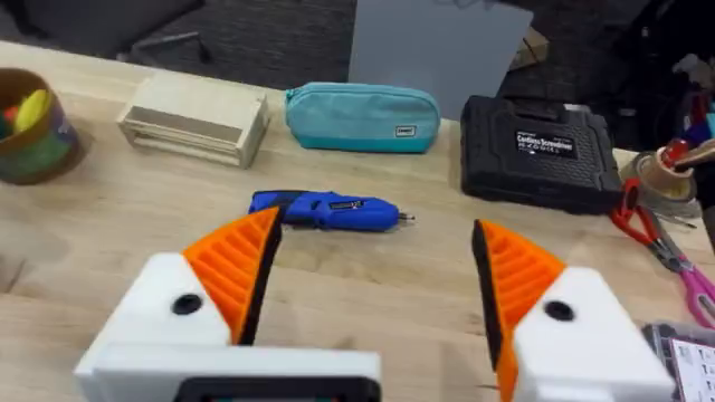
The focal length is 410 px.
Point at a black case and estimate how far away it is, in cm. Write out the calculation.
Pixel: (556, 174)
Edges: (462, 144), (617, 168)
Apparent size = √((617 − 462)² + (168 − 144)²) = 157 px
Actual size ≈ 22.6 cm
Depth = focal length × actual size / apparent size = 410 × 22.6 / 157 = 59.0 cm
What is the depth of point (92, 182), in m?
0.59
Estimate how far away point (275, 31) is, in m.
2.15
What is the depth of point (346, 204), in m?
0.55
